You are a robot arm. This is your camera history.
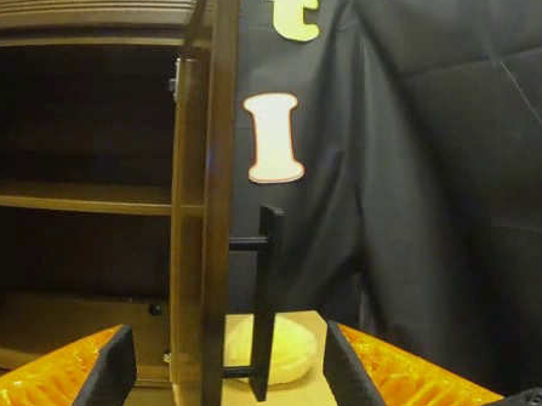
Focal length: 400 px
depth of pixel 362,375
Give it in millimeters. 112 mm
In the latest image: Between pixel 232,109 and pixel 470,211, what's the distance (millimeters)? 821 mm
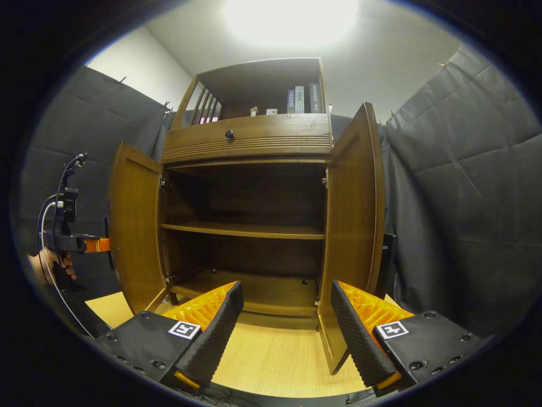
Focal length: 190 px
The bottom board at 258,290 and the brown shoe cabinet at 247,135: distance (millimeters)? 603 mm
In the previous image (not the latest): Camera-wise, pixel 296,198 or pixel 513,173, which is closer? Pixel 513,173
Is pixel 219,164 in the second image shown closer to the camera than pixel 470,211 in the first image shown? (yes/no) Yes
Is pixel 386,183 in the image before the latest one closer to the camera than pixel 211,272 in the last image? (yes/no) No
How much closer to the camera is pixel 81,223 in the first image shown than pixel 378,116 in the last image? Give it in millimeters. 436 mm
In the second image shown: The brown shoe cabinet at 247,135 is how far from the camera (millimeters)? 465 mm
